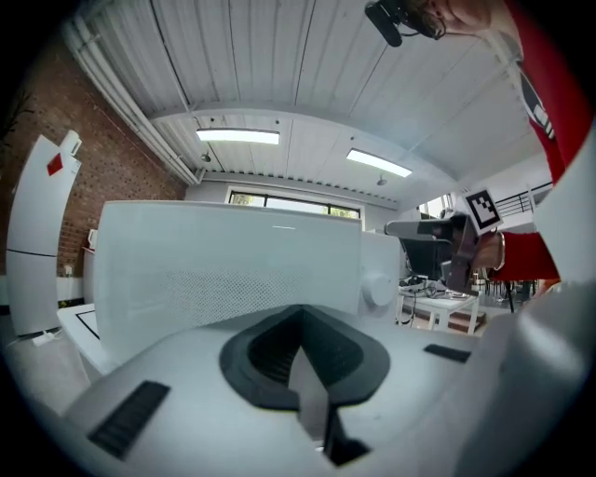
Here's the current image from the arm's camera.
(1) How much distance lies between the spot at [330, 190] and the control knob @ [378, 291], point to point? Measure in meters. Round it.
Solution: 3.5 metres
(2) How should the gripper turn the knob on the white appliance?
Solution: Grip its edges lightly and twist slowly.
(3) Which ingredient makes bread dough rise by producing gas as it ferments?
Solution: Yeast
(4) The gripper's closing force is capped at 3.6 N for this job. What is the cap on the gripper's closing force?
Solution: 3.6 N
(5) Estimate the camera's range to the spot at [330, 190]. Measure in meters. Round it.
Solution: 3.3 metres
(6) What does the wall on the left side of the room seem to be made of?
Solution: It seems to be made of reddish-brown brick.
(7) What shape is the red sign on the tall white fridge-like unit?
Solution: A diamond
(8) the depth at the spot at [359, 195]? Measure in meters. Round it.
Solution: 3.4 metres
